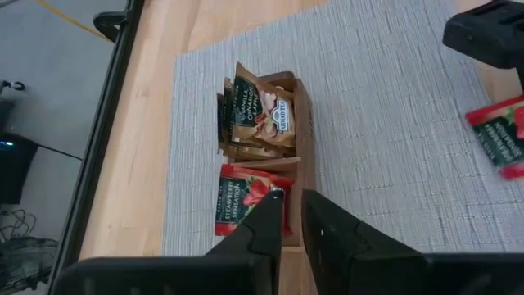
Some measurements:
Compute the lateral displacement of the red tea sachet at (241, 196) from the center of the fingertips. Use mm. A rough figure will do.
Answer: left by 32mm
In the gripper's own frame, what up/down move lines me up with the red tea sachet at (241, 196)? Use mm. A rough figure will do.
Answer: down by 70mm
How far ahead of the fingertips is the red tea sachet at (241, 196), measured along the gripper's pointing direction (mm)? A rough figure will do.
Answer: 123mm
